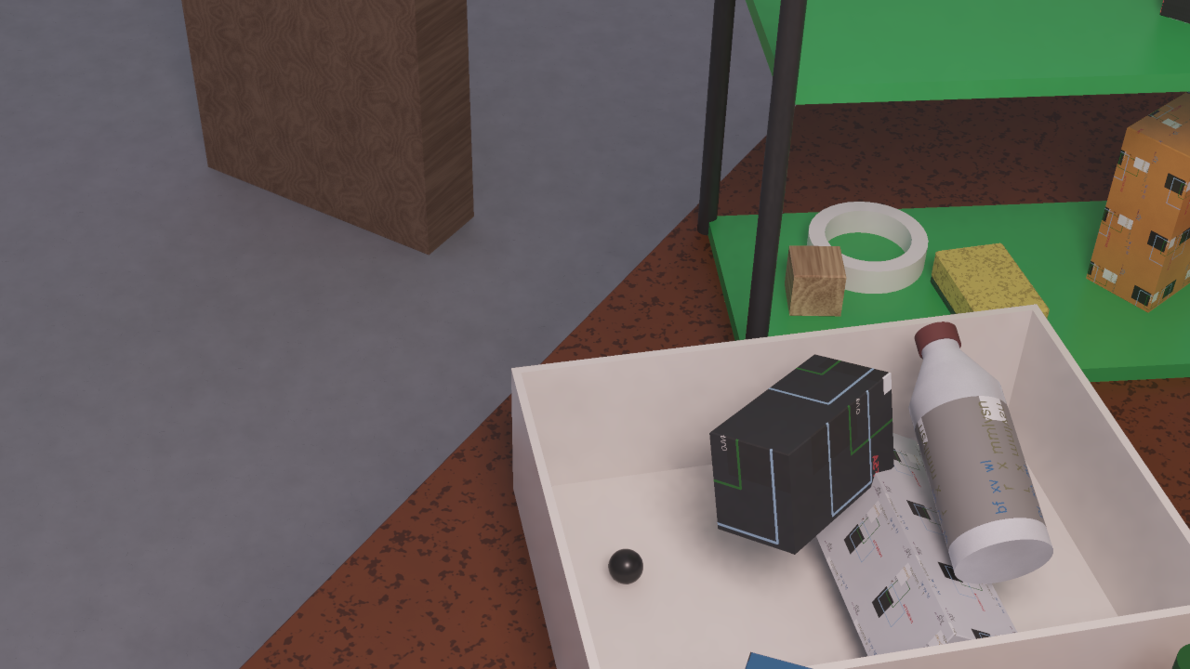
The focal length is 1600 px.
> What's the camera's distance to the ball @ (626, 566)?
approx. 1.12 m
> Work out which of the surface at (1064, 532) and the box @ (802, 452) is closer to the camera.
the box @ (802, 452)
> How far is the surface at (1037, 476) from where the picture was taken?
approx. 1.22 m
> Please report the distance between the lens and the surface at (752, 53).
approx. 3.51 m
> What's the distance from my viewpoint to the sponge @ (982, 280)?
approx. 1.34 m
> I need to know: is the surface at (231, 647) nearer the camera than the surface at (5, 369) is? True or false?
true
